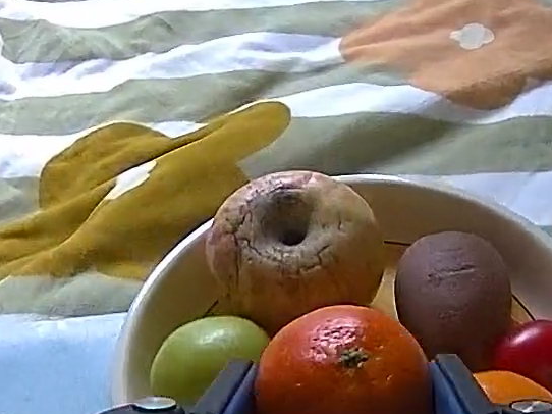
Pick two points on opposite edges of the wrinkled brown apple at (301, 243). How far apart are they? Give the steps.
Physical size ~ 6.8 cm
Edge pixels: (212, 271), (376, 221)
Size in the image = sqrt((376 - 212)**2 + (271 - 221)**2) = 171 px
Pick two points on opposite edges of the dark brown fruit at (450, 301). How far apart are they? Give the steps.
Physical size ~ 4.7 cm
Edge pixels: (395, 301), (510, 301)
Size in the image = 510 - 395 = 115 px
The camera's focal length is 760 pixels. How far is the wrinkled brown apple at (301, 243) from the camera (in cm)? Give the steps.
Depth = focal length * physical size / size in the image = 760 * 6.8 / 171 = 30.2 cm
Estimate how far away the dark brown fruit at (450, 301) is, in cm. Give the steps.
Depth = focal length * physical size / size in the image = 760 * 4.7 / 115 = 31.1 cm
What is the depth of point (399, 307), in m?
0.314
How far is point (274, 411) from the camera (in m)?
0.133
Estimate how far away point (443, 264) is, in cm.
31.1
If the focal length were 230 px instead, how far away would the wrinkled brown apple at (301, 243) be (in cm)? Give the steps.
Depth = focal length * physical size / size in the image = 230 * 6.8 / 171 = 9.1 cm
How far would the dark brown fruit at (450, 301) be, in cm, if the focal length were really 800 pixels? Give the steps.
Depth = focal length * physical size / size in the image = 800 * 4.7 / 115 = 32.7 cm
